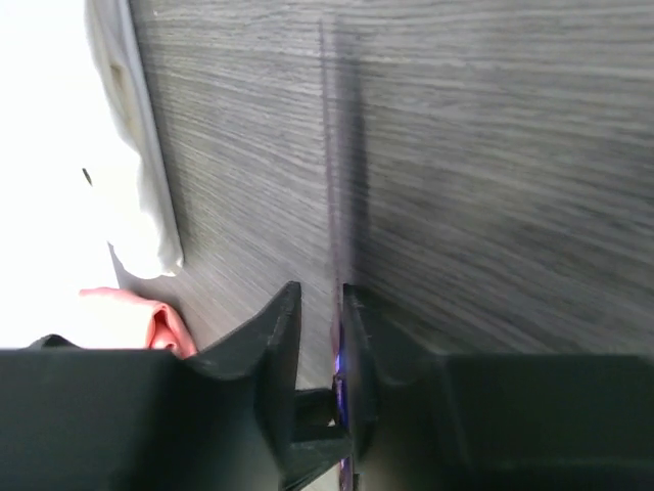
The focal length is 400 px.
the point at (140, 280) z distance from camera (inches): 16
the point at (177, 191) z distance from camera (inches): 10
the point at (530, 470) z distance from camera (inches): 1
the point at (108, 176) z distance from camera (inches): 10
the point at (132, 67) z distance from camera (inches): 9
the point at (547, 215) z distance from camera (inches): 3
